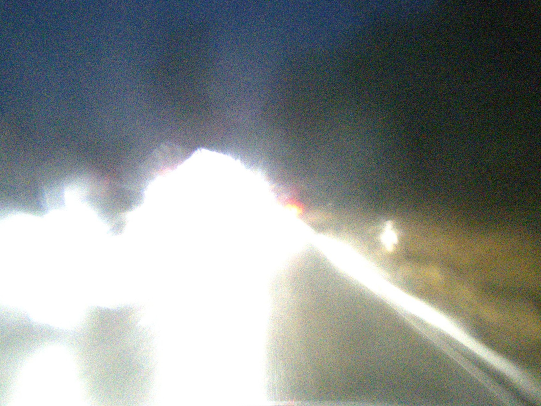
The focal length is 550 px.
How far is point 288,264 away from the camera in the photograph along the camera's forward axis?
13.1 meters

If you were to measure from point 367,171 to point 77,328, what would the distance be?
38042mm

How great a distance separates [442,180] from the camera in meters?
21.5

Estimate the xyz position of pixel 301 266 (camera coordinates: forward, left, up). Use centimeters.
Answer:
(1298, -73, -144)

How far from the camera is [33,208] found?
7850mm

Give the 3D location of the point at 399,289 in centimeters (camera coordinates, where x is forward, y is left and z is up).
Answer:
(952, -226, -144)

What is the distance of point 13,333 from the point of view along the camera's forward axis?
758 cm

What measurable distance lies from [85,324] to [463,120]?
2100cm

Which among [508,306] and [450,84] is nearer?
[508,306]

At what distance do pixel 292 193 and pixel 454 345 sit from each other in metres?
22.0

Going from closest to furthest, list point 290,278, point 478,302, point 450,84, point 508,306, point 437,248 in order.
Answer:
point 508,306
point 478,302
point 290,278
point 437,248
point 450,84

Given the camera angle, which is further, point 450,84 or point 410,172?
point 410,172

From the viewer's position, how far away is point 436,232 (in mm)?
13757

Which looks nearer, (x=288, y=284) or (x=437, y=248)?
(x=288, y=284)

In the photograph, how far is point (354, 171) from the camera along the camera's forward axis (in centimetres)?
4327

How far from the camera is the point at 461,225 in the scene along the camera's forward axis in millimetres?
12911

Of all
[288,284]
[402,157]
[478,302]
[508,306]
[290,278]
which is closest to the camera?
[508,306]

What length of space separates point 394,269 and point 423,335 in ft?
13.6

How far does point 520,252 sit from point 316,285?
347 cm

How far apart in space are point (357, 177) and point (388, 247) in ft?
101

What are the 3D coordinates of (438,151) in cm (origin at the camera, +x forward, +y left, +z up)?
(2553, -790, 232)

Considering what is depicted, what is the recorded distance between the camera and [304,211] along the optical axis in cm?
2748

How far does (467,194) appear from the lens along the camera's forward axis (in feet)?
54.2
